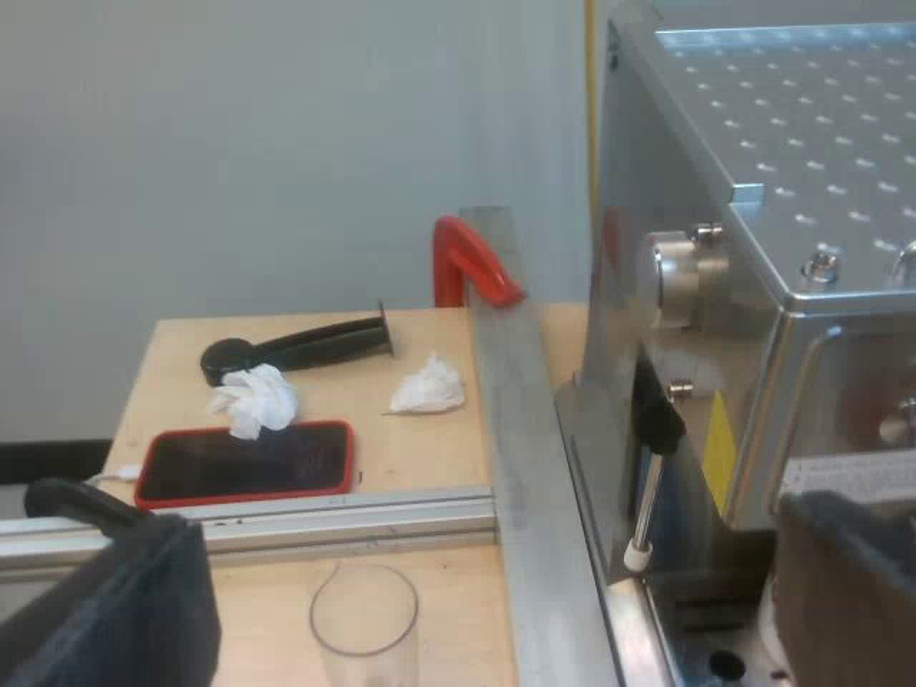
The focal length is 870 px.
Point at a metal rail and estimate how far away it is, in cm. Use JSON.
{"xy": [286, 521], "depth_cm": 56.8}
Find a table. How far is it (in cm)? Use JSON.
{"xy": [271, 601], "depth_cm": 55.2}
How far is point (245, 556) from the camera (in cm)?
57.0
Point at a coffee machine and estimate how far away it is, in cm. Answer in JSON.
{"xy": [773, 286], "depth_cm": 25.1}
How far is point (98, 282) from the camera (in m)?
1.195
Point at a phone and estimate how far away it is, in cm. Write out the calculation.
Position in the image: (244, 464)
Edges: (141, 471), (354, 454)
Size in the image = sqrt((354 - 141)^2 + (471 - 454)^2) = 214 px
Actual size: about 15.0 cm
Depth = focal length * actual size / size in the image = 870 * 15.0 / 214 = 61.0 cm
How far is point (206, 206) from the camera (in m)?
1.131
